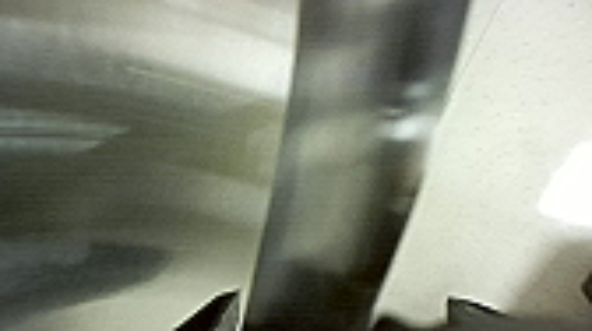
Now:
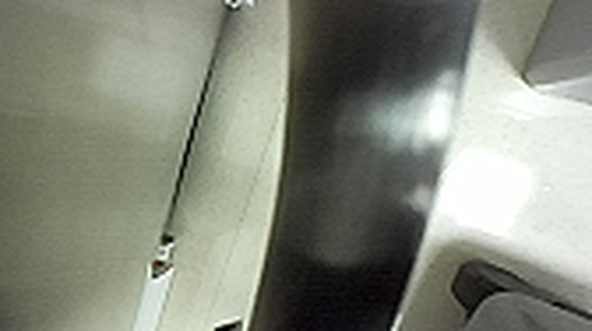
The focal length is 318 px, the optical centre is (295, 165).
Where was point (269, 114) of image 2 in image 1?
hidden
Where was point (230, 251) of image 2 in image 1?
hidden
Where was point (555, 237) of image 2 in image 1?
out of view
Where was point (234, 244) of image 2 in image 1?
hidden
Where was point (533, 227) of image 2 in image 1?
out of view
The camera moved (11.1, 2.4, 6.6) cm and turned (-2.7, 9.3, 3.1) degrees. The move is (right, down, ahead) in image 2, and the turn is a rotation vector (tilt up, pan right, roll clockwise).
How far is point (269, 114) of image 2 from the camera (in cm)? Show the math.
In image 1: hidden, so can't triangulate
Depth by eye ≈ 71.4 cm
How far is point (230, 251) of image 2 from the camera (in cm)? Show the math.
In image 1: hidden, so can't triangulate
Depth by eye ≈ 76.7 cm
